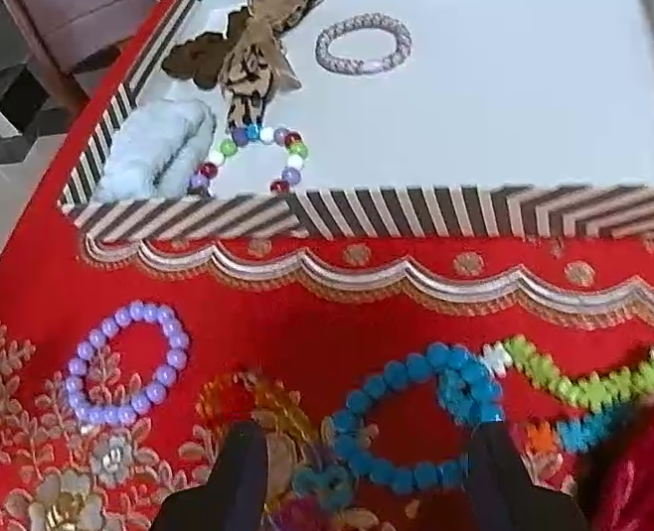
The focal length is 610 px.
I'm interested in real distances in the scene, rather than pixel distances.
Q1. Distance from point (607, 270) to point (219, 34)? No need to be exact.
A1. 30 cm.

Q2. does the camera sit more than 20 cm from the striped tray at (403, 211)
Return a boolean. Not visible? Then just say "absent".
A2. True.

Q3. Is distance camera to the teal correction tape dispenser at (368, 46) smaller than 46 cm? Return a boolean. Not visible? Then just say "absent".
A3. absent

